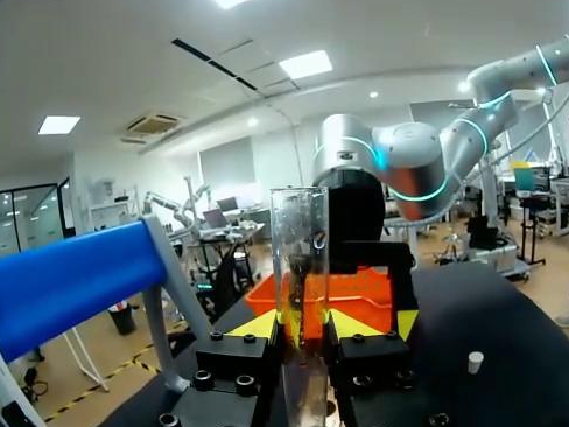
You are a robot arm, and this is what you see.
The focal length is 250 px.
Between the point at (x=216, y=182) and the point at (x=485, y=183), the nearer to the camera turns out to be the point at (x=485, y=183).
Between the point at (x=443, y=72) and the point at (x=133, y=58), the nearer to the camera turns out to be the point at (x=133, y=58).
Between the point at (x=118, y=130) and the point at (x=364, y=16), the nearer to the camera turns out to be the point at (x=364, y=16).
The estimated depth of the point at (x=132, y=51) from the camera is 5.3 feet.
